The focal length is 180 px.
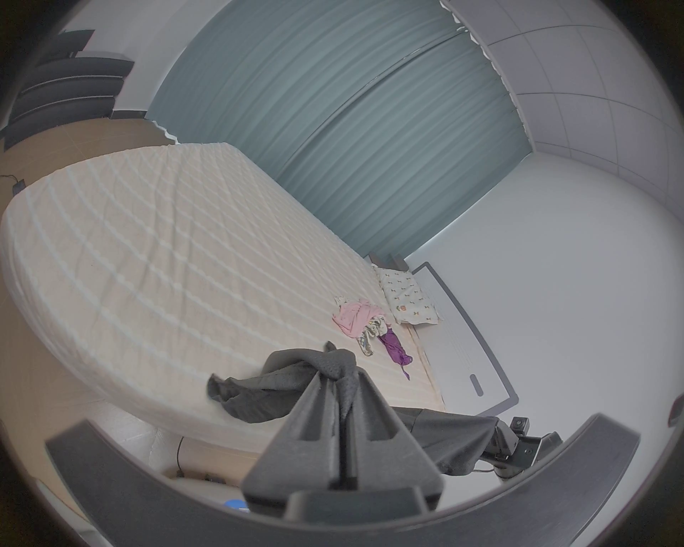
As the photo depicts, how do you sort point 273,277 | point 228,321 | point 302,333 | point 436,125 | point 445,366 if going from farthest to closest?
point 436,125, point 445,366, point 273,277, point 302,333, point 228,321

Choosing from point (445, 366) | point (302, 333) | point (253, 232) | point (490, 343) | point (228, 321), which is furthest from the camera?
point (445, 366)

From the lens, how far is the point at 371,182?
1655 millimetres

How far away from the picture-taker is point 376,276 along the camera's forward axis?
5.550 ft

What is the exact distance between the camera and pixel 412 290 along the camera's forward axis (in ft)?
5.182

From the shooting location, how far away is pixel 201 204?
0.538 metres

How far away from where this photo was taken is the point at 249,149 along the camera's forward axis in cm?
138.1

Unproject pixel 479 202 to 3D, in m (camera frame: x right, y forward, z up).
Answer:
(1.572, 1.717, 0.806)

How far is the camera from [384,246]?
2085mm

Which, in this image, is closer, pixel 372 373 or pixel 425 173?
pixel 372 373

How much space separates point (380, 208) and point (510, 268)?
1309 mm

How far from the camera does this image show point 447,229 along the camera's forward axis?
188.8 cm

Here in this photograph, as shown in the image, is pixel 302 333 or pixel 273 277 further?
pixel 273 277

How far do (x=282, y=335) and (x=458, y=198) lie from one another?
7.172 feet

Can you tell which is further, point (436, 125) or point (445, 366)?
point (436, 125)

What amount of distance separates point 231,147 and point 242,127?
0.482 m

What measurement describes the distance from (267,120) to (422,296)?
2.073 m

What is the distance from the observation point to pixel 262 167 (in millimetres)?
1495

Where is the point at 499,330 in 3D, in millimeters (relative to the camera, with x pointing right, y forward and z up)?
(1060, 974, -382)

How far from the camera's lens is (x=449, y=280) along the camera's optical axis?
5.025 ft

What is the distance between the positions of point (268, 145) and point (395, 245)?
1.677 meters

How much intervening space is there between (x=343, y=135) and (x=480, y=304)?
1785 mm

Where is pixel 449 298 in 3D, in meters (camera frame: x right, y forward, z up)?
(0.906, 1.415, -0.209)
